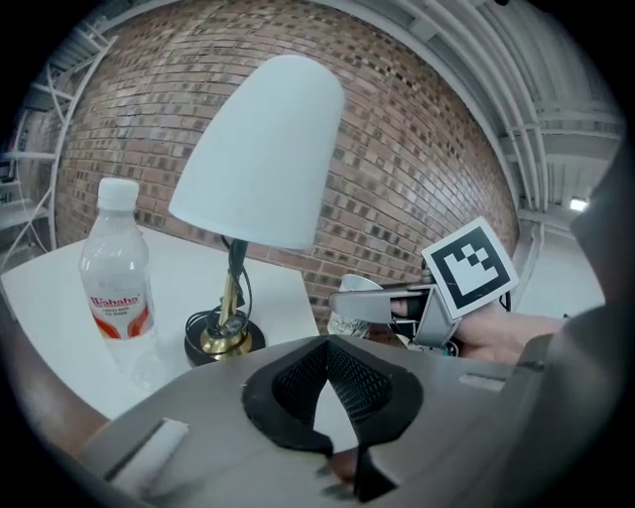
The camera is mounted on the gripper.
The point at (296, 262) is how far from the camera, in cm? approx. 65.2 cm
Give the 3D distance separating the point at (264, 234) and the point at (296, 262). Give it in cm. approx. 55.8 cm
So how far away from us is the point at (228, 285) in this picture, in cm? approx. 16.8 cm
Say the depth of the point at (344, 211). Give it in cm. approx. 63.4 cm
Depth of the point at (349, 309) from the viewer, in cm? approx. 16.3 cm
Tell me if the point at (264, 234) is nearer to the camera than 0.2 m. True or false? true
